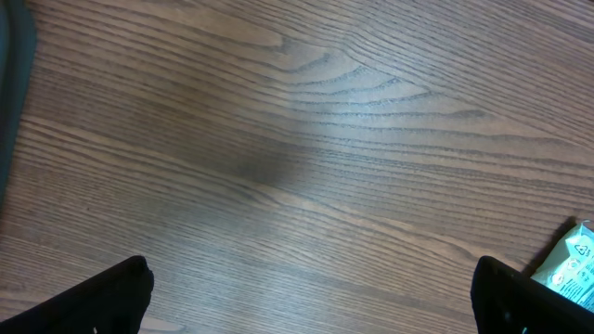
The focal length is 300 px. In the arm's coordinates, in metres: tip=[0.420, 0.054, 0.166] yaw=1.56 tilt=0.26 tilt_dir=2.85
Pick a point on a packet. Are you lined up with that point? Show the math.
Packet: at (571, 269)
Where the gripper would land: (282, 165)
Gap right in the picture ~ 0.281 m
Gap up in the picture ~ -0.102 m
Picture right, in the arm's axes = (cos(yaw), sin(yaw)) = (cos(1.56), sin(1.56)) = (0.011, 1.000)
Picture up, in the arm's axes = (-sin(yaw), cos(yaw)) = (-1.000, 0.011)
Move = gap right * picture right + gap up * picture up = 0.281 * (0.011, 1.000) + (-0.102) * (-1.000, 0.011) = (0.105, 0.280) m
Goal = tip + move = (0.420, 0.054) + (0.105, 0.280) = (0.525, 0.334) m
Length of the move = sqrt(0.105**2 + 0.280**2) = 0.299 m
Lined up (within 0.02 m)? 0.299 >= 0.02, so no
